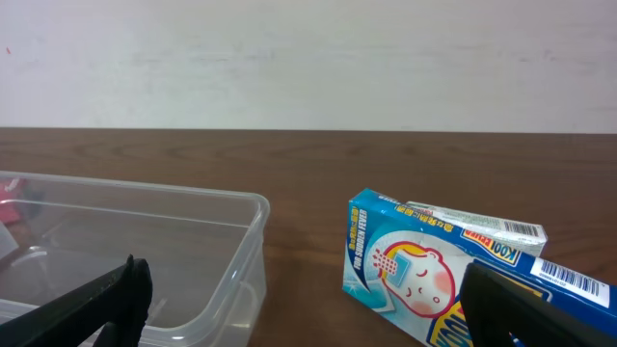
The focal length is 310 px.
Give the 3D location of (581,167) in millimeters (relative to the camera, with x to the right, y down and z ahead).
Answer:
(417, -8, 468)

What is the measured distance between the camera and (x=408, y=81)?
542mm

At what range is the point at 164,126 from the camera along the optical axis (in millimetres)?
641

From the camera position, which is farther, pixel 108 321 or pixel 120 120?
pixel 120 120

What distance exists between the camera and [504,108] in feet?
1.804

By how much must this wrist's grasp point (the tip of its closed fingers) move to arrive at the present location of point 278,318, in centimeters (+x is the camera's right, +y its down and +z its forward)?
(-2.4, 9.3, 17.8)

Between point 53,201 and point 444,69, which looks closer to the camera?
point 53,201

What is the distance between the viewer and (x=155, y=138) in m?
0.626

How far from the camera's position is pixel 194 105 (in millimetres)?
607

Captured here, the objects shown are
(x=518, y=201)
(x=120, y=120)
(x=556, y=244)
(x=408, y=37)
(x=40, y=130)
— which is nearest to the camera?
(x=556, y=244)

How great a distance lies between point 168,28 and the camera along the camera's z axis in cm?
54.0

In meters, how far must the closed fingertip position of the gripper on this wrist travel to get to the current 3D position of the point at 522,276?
0.145

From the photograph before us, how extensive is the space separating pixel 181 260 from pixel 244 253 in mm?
159

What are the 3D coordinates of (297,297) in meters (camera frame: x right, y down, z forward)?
(-0.008, 0.117, 0.291)

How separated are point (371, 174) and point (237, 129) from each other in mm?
293

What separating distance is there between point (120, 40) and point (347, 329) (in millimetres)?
607

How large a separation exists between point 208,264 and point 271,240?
7.4cm

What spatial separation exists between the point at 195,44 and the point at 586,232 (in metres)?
0.621

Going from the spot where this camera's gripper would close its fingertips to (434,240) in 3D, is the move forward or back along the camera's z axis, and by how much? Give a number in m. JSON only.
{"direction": "forward", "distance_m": 0.114}

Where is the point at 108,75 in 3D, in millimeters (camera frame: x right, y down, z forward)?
(-382, -187, 601)

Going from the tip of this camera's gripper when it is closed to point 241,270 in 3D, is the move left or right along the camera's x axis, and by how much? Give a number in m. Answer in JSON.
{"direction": "left", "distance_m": 0.040}

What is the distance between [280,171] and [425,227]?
1.026 feet

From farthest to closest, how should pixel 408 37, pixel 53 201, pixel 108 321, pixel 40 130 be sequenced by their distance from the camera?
pixel 40 130 → pixel 408 37 → pixel 53 201 → pixel 108 321

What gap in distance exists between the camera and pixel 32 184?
29.9 cm

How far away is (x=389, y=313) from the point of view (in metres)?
0.259

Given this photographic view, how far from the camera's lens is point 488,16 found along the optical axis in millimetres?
481

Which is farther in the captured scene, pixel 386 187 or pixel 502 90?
pixel 502 90
